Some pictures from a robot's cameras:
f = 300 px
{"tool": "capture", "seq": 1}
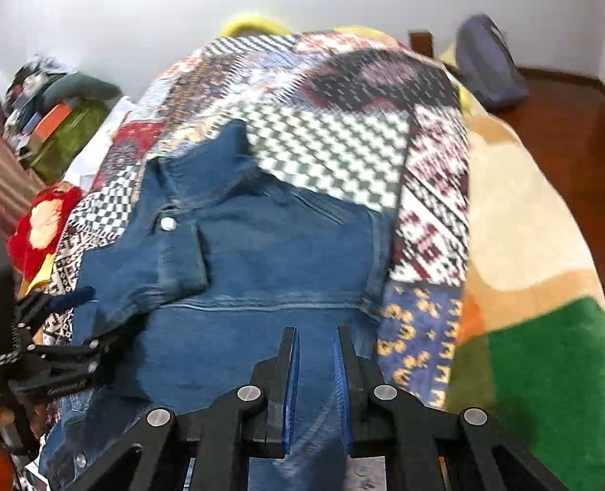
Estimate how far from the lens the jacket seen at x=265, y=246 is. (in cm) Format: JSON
{"answer_cm": 29}
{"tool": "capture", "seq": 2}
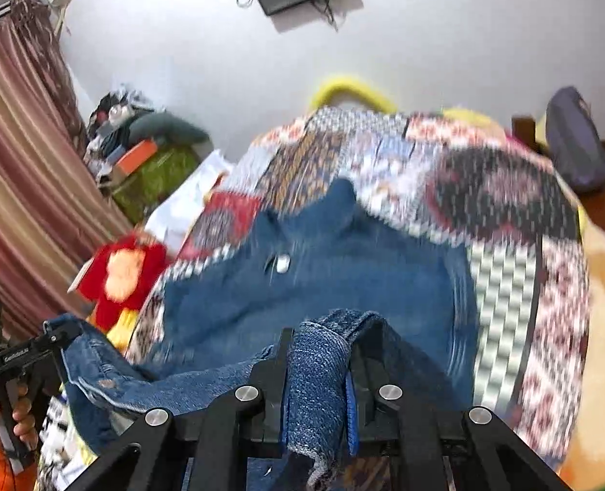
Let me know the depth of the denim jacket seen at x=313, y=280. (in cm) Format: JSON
{"answer_cm": 35}
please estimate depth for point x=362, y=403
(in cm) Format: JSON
{"answer_cm": 7}
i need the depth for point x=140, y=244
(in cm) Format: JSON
{"answer_cm": 74}
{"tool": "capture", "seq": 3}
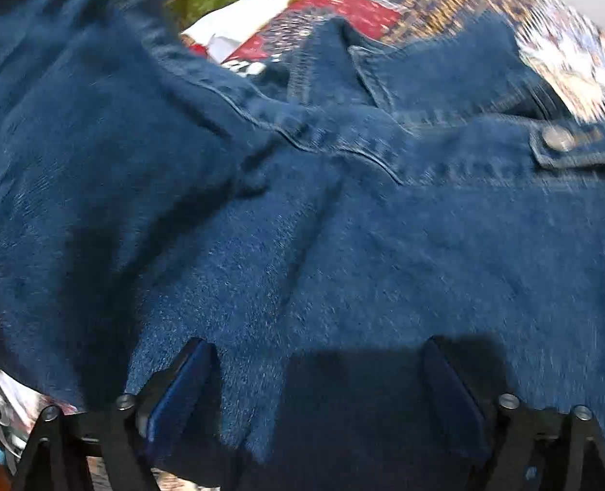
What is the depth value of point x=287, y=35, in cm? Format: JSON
{"answer_cm": 32}
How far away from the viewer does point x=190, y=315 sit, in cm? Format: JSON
{"answer_cm": 11}
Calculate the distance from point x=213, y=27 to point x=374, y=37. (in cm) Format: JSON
{"answer_cm": 43}
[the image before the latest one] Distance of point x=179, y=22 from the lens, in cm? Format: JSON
{"answer_cm": 115}
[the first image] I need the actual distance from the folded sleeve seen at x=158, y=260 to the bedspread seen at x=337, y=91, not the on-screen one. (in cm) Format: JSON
{"answer_cm": 34}
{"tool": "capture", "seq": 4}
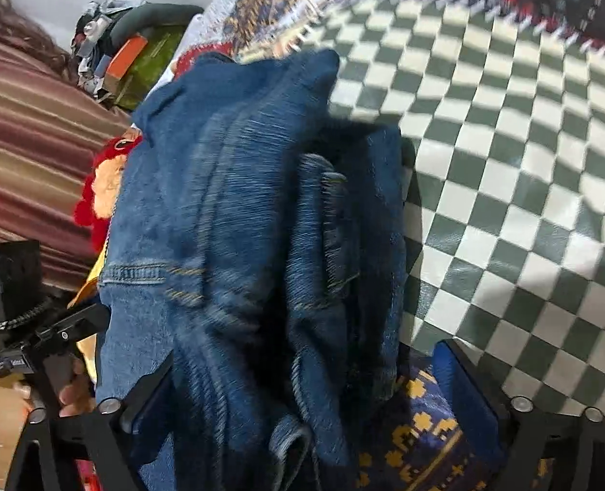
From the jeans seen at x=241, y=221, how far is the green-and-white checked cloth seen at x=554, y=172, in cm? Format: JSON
{"answer_cm": 12}
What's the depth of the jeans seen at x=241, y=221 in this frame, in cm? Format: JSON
{"answer_cm": 9}
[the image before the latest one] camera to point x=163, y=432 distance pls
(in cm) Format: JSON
{"answer_cm": 7}
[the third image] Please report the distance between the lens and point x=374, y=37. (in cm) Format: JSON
{"answer_cm": 29}
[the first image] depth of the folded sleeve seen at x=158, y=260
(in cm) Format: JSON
{"answer_cm": 33}
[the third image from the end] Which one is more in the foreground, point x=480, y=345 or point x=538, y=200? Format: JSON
{"answer": "point x=480, y=345"}
